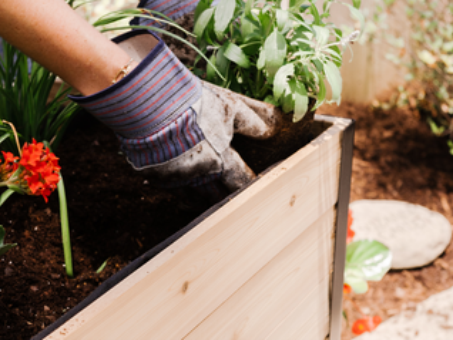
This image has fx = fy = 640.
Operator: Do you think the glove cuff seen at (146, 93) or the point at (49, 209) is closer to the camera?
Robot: Pretty sure it's the glove cuff seen at (146, 93).
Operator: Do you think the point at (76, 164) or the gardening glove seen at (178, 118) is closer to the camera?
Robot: Pretty sure it's the gardening glove seen at (178, 118).
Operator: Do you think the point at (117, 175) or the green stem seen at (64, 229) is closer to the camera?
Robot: Pretty sure it's the green stem seen at (64, 229).
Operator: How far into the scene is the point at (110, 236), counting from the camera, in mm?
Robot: 828 millimeters.
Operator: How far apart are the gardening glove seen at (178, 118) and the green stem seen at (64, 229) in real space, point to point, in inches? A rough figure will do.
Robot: Close to 7 inches.
